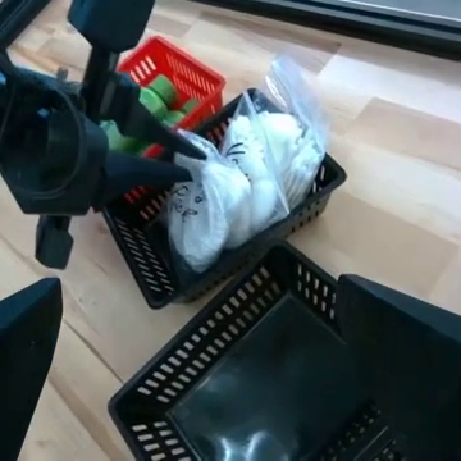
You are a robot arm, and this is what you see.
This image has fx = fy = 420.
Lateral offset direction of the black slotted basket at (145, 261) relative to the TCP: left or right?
Going by the photo, left.
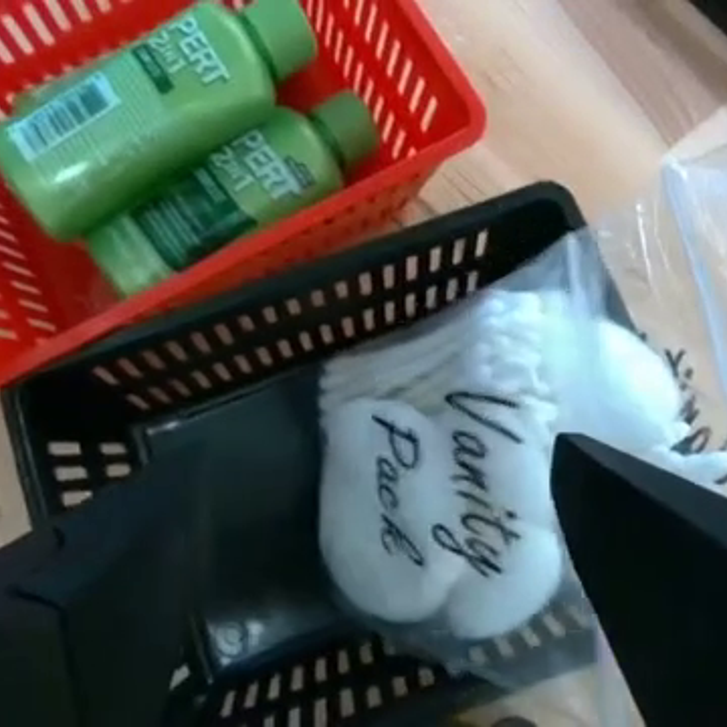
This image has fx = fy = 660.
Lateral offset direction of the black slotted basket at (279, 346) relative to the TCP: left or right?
Going by the photo, left.
